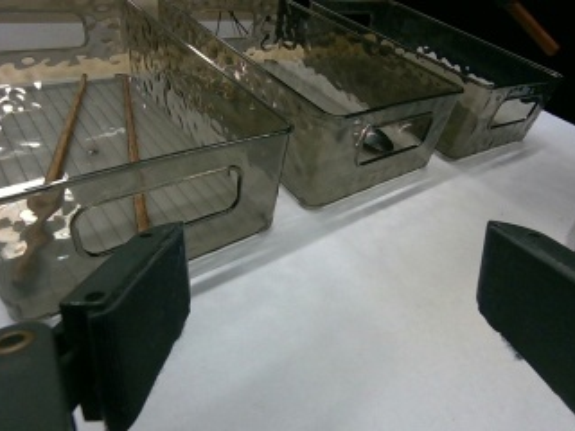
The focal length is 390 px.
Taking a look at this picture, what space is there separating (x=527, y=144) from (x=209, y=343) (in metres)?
0.43

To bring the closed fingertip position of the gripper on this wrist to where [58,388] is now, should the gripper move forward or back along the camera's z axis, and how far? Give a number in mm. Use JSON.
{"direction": "back", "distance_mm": 60}

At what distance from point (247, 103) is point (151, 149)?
105mm

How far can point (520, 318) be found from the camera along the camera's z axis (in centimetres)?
8.2

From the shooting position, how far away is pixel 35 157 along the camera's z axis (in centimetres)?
28.1

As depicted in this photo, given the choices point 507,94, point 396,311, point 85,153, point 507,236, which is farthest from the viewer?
point 507,94

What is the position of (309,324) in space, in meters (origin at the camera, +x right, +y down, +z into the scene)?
(0.012, 0.059, 0.212)

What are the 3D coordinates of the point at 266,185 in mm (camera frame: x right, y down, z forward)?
(-12, -17, 232)

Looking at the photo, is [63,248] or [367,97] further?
[367,97]

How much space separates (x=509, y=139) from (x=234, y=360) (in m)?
0.39

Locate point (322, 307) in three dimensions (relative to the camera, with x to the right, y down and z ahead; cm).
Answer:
(2.0, 5.3, 22.1)

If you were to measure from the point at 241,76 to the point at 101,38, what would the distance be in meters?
0.17

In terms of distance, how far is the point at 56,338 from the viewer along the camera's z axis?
0.216 feet

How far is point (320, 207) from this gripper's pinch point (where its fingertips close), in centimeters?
17.8

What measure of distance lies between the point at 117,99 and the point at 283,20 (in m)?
0.22

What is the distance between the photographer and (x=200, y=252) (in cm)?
23.1

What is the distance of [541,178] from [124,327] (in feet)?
1.41

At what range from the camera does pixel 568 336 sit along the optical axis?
0.228ft

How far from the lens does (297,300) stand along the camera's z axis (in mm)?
223

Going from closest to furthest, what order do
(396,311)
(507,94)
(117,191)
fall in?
(117,191) → (396,311) → (507,94)

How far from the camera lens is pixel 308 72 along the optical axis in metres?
0.47

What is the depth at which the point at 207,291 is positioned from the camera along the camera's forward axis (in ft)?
0.72

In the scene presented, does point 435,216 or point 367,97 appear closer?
point 435,216

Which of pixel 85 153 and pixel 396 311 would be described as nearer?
pixel 396 311

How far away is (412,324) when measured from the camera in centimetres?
22.1

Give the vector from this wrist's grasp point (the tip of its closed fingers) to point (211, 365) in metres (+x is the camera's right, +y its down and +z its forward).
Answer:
(-0.050, 0.064, 0.073)

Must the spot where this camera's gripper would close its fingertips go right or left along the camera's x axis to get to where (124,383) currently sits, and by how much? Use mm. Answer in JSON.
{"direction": "left", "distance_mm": 42}
